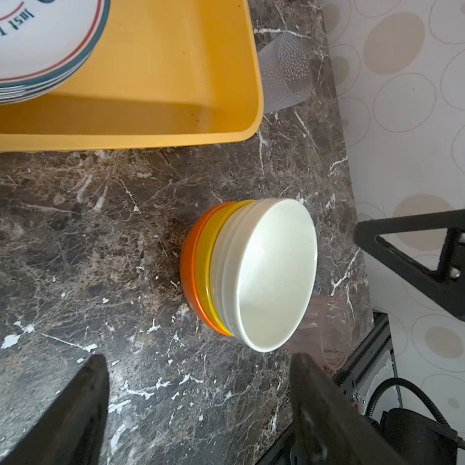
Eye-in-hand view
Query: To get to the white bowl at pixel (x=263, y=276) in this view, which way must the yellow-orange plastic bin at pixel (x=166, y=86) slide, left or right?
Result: Right
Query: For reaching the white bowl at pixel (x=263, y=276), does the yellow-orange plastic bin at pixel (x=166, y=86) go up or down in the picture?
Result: Down
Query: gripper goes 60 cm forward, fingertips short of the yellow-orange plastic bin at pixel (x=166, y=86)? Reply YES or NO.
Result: NO
